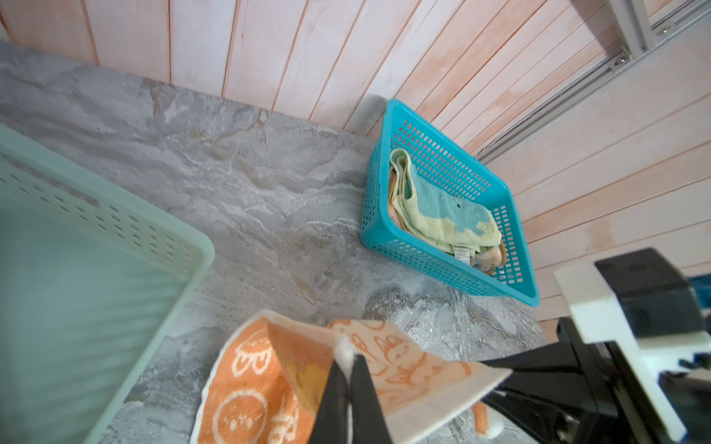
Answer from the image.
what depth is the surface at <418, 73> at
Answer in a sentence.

The estimated depth of the surface at <418, 73> from the camera is 44.6 centimeters.

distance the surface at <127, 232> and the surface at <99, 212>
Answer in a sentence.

The actual distance between the surface at <127, 232> and the surface at <99, 212> is close to 2.4 centimeters.

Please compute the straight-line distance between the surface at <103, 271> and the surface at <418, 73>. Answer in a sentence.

The 3D distance between the surface at <103, 271> and the surface at <418, 73> comes to 50.8 centimeters.

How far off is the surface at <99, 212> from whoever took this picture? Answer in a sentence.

Seen from the camera, the surface at <99, 212> lies at a depth of 20.5 centimeters.

